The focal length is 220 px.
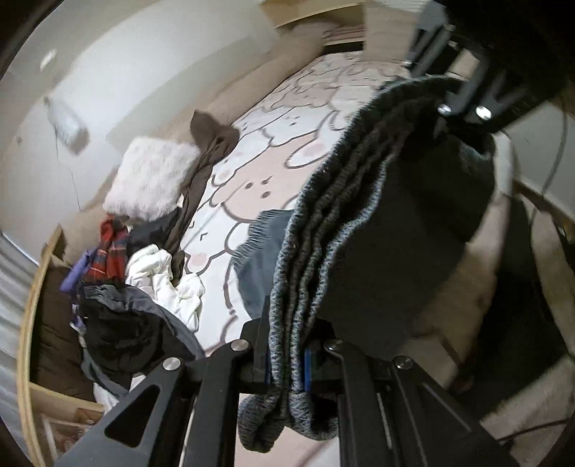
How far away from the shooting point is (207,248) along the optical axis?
51.3cm

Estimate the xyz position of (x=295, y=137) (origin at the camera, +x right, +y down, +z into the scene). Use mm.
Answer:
(32, -324, 606)

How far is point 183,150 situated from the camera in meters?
0.80

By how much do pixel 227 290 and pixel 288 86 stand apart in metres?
1.06

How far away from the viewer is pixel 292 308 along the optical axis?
8.6cm

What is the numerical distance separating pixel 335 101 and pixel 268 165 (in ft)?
1.20

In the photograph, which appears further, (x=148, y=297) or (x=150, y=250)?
(x=150, y=250)

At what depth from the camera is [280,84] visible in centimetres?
100.6

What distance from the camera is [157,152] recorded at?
744 mm

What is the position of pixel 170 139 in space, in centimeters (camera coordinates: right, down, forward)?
(-54.3, -50.6, 86.4)

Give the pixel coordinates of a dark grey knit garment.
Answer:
(359,223)

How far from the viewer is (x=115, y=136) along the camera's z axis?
0.83 metres

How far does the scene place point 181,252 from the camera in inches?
21.82

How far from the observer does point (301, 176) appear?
1.623 feet

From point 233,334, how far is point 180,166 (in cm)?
70.7

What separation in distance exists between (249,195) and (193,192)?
26.4 cm

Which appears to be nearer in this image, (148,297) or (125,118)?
(148,297)

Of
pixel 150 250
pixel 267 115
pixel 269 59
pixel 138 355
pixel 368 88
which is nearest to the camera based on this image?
pixel 138 355
